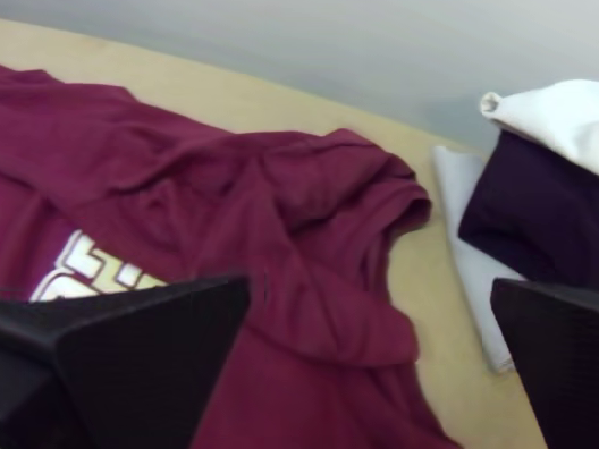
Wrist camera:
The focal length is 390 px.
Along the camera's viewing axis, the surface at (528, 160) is 23.7 cm out.
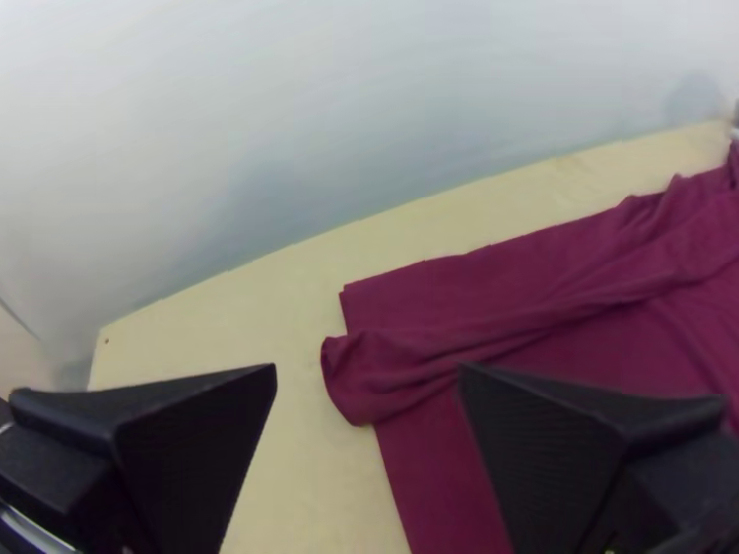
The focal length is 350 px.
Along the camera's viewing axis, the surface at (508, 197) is 32.3 cm out.
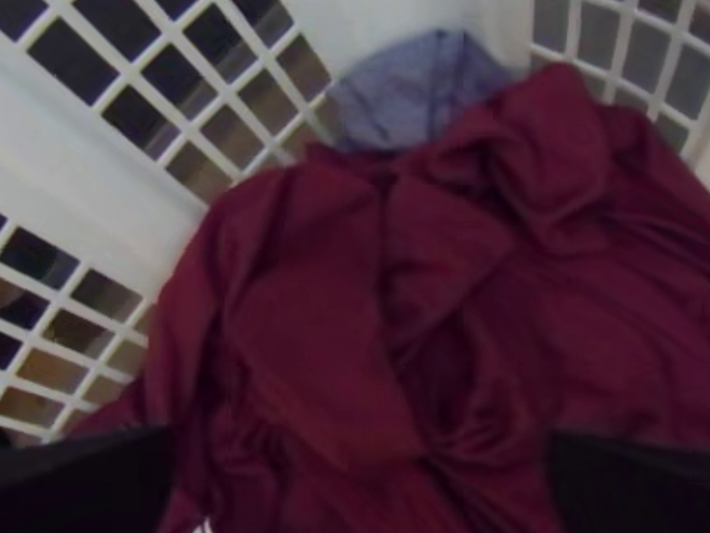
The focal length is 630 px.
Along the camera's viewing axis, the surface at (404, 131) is 25.8 cm out.
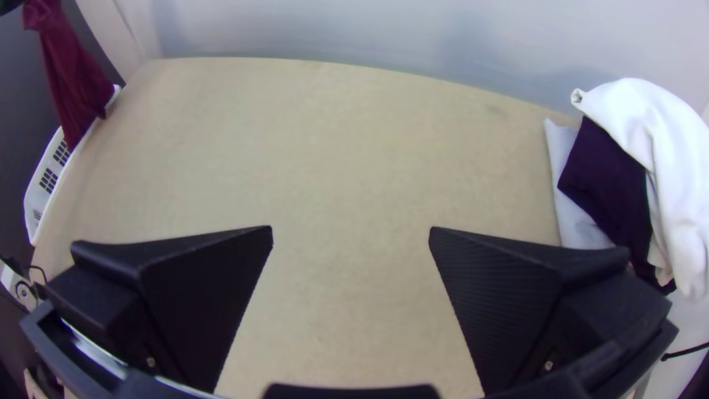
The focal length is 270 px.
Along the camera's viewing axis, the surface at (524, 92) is 43.2 cm out.
